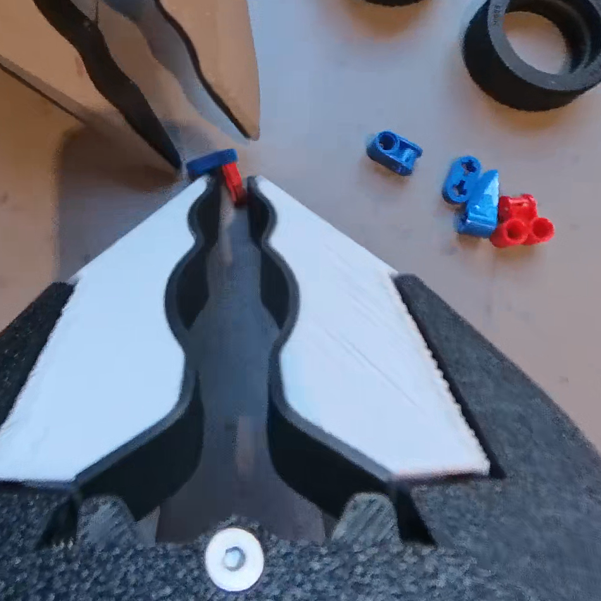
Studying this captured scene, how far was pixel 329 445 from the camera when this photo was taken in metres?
0.071

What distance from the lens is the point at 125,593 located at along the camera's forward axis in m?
0.051

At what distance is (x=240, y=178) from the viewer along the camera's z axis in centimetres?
15.1

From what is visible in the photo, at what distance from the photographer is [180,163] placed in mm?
146

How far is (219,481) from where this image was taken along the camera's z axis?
0.480 feet

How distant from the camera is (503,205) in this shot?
159 mm

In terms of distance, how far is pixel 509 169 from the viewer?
166mm

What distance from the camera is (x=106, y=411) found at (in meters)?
0.071

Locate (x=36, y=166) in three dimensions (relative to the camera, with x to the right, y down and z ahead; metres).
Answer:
(-0.080, -0.041, 0.140)

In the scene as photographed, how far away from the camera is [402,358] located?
0.085 meters
